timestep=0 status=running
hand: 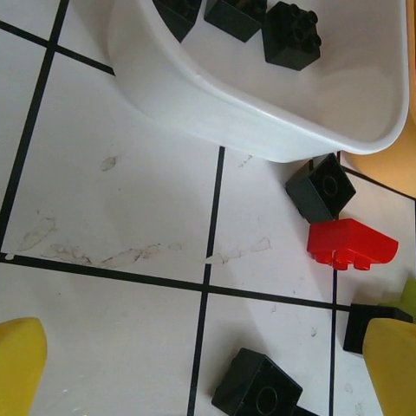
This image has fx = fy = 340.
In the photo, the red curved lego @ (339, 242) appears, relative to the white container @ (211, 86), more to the right.
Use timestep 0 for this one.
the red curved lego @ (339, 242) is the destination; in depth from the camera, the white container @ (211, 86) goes farther
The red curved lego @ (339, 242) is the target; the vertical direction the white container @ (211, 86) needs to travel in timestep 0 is down.
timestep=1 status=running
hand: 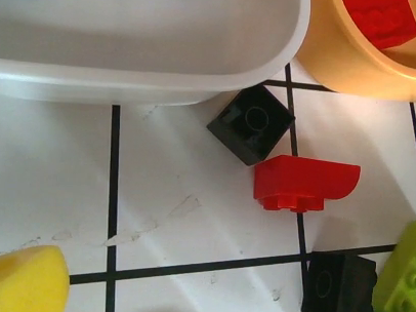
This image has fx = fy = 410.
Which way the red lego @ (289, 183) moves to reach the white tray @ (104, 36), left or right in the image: left.
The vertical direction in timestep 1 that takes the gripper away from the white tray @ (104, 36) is down.
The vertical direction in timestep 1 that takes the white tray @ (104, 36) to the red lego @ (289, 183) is down.
